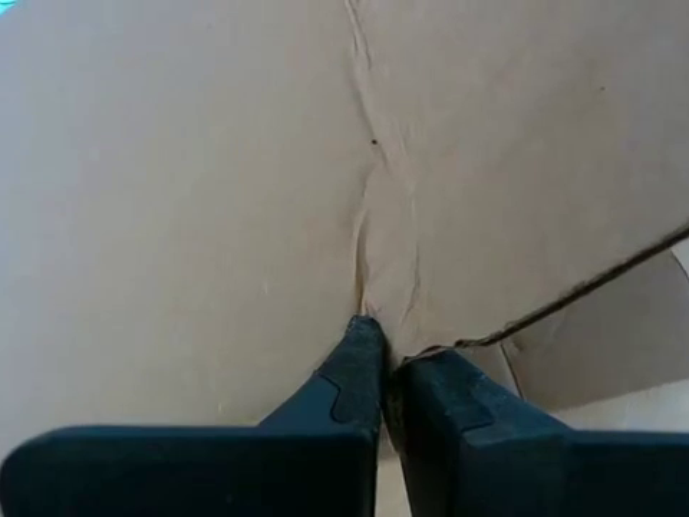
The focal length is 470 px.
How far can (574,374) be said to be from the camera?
32.3 centimetres

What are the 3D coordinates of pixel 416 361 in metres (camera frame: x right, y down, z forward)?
(0.013, 0.018, 0.082)

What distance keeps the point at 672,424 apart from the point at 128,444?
35.2 cm

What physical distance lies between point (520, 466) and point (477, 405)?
0.025 metres

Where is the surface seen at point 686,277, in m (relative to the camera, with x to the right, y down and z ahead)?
(0.231, 0.013, 0.316)

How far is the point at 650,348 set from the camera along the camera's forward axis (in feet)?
1.018

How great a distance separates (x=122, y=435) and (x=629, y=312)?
35.9 centimetres

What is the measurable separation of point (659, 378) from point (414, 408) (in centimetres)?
30.5

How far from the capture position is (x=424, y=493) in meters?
0.070

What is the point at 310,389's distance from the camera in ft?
0.233

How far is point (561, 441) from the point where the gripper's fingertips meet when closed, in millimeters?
74

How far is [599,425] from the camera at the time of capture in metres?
0.307

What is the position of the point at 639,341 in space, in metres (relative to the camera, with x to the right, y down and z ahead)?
(0.198, 0.056, 0.314)

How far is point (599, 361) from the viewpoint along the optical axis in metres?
0.319

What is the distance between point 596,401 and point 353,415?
31.0 cm

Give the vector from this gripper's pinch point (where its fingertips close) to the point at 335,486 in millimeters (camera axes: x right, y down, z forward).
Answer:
(-8, -2, -74)

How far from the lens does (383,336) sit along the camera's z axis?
0.312 feet

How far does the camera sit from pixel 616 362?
31.5cm

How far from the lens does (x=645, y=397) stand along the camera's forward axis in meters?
0.302
